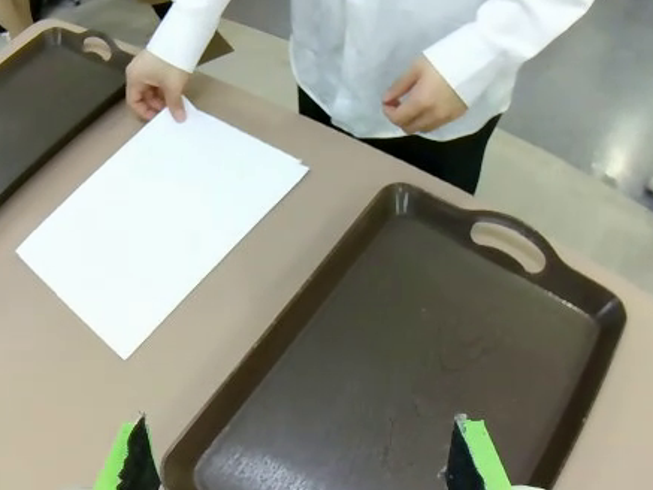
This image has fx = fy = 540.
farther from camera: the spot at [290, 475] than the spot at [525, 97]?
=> no
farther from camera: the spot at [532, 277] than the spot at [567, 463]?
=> yes
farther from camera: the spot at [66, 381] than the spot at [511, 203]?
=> no
